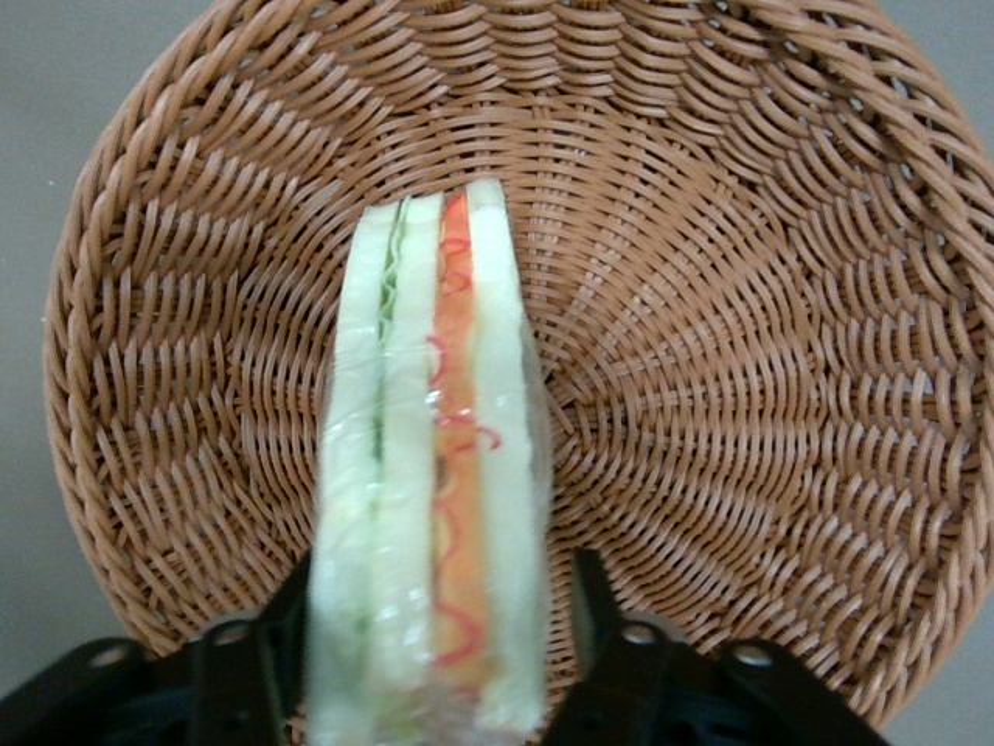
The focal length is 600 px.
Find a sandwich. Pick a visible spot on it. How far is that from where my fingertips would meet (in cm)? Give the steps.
Where the fingertips would meet: at (456, 574), depth ≈ 16.3 cm
Sandwich: at (427, 467), depth ≈ 14.0 cm
Ahead = object depth − fingertip depth = 14.0 − 16.3 = -2.3 cm
Right of the fingertips ≈ -0.5 cm
Down from the fingertips ≈ -3.2 cm
Distance = √(ahead² + right² + down²) = √((-2.3)² + (-0.5)² + (-3.2)²) = 4.0 cm
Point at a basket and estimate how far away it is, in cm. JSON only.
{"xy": [746, 311], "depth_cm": 20.1}
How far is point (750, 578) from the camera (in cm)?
22.5
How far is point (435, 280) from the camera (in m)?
0.16
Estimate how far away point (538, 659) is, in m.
0.13
